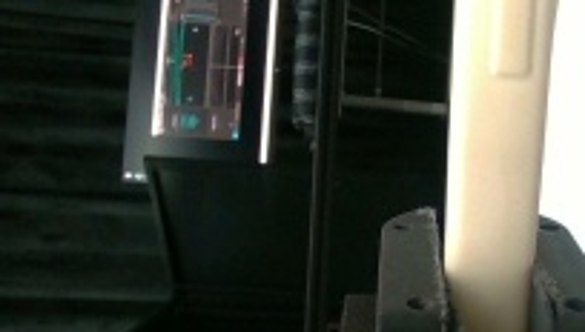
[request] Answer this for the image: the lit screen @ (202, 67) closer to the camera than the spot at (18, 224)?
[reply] yes
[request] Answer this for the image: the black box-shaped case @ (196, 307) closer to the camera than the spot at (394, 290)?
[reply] no
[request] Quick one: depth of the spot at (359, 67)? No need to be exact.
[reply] approximately 184 cm
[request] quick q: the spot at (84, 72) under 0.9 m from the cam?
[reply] no
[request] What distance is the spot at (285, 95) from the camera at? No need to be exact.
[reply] approximately 162 cm
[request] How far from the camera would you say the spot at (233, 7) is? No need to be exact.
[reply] approximately 169 cm
